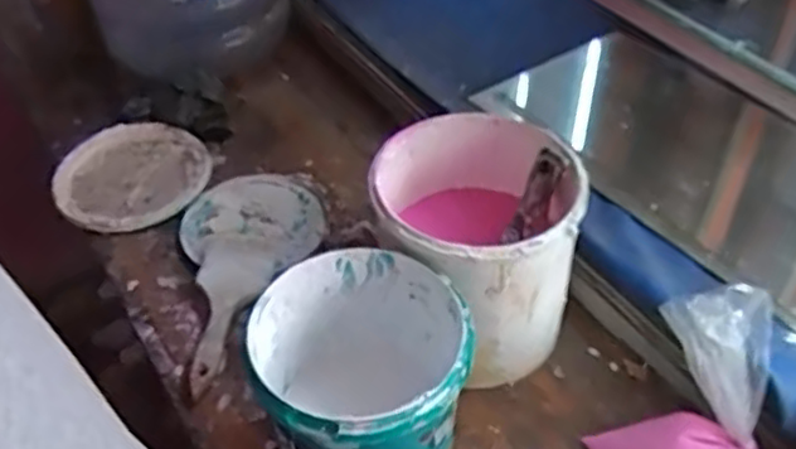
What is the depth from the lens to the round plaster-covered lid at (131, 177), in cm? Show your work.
Opposite edges: (52, 177), (210, 177)
Real size parallel to the image plane ≈ 19.0 cm
Size in the image = 210 - 52 = 158 px
Focal length ≈ 790 px
Depth = focal length · real size / size in the image = 790 · 19.0 / 158 = 95.0 cm
